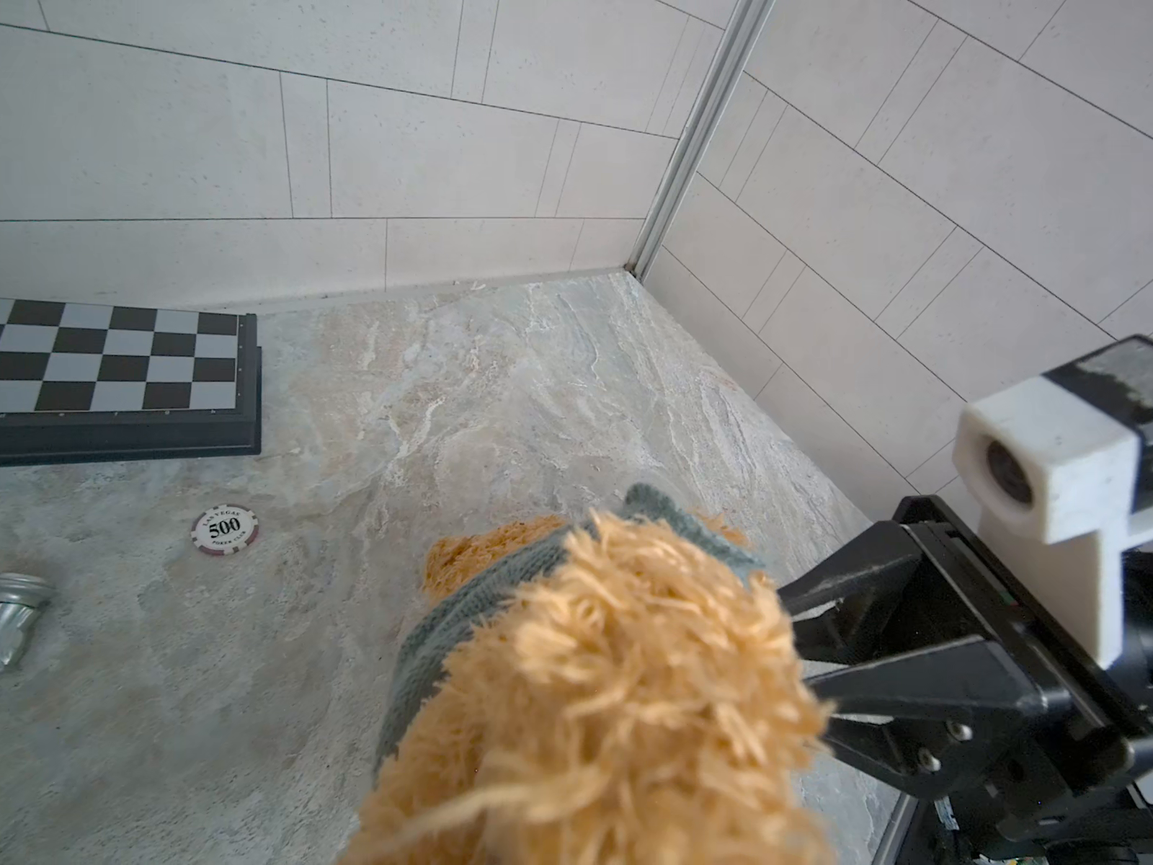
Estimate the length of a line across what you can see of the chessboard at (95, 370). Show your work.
Actual size ≈ 12.6 cm
Endpoints: (95, 304), (95, 459)
Size in the image = 459 - 304 = 155 px
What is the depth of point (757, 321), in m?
0.79
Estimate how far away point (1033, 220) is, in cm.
53.2
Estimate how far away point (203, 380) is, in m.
0.39
